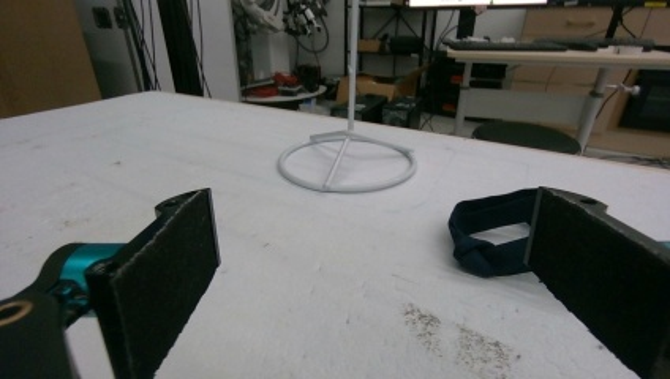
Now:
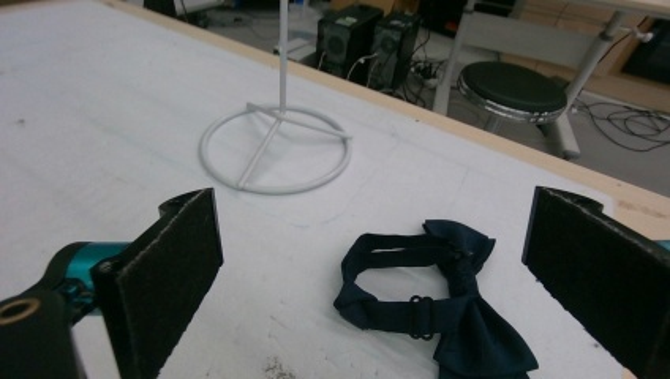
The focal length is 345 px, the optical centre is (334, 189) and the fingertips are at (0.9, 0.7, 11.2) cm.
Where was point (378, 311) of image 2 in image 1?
[497, 255]
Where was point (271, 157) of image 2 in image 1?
[344, 169]
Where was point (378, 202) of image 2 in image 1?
[456, 191]
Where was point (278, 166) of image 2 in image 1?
[354, 174]
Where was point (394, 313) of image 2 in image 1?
[514, 253]
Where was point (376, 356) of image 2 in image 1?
[510, 297]
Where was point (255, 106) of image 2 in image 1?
[319, 136]
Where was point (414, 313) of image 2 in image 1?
[534, 249]
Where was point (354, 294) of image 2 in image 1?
[470, 243]
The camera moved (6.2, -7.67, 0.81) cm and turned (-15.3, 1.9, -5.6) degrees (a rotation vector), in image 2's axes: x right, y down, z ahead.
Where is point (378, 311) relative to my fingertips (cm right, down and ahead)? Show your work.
Match in image 1: (497, 255)
Lens distortion: small
Corrected for the turn = (497, 255) rotated by (15.3, -1.9, 5.6) degrees = (478, 176)
Parallax in y = 176 - 311 = -135 px
Pixels from centre = 176 - 189 = -13 px
Depth = (focal length * move down - pixels from centre * move ahead) / parallax = (345 * (-7.67) - (-13) * 0.81) / (-135) = (-2646.15 - (-10.53)) / (-135) = -2635.62 / (-135) = 19.5 cm
Right of the camera = (x - centre x) * depth / focal length = (378 - 334) * 19.5 / 345 = 2.5 cm
Down from the camera = (y - centre y) * depth / focal length = (311 - 189) * 19.5 / 345 = 6.9 cm
Offset = (right, down, depth) - fingertips = (2.5, 6.9, 19.5) - (0.9, 0.7, 11.2) = (1.6, 6.2, 8.3) cm
If I closed now, would that point be between the fingertips? no
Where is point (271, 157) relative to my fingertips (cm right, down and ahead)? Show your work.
Match in image 1: (344, 169)
Lens distortion: small
Corrected for the turn = (344, 169) rotated by (15.3, -1.9, 5.6) degrees = (339, 74)
Parallax in y = 74 - 157 = -83 px
Pixels from centre = 74 - 189 = -115 px
Depth = (focal length * move down - pixels from centre * move ahead) / parallax = (345 * (-7.67) - (-115) * 0.81) / (-83) = (-2646.15 - (-93.15)) / (-83) = -2553 / (-83) = 30.8 cm
Right of the camera = (x - centre x) * depth / focal length = (271 - 334) * 30.8 / 345 = -5.6 cm
Down from the camera = (y - centre y) * depth / focal length = (157 - 189) * 30.8 / 345 = -2.9 cm
Offset = (right, down, depth) - fingertips = (-5.6, -2.9, 30.8) - (0.9, 0.7, 11.2) = (-6.5, -3.6, 19.6) cm
If I closed now, would that point be between the fingertips? no
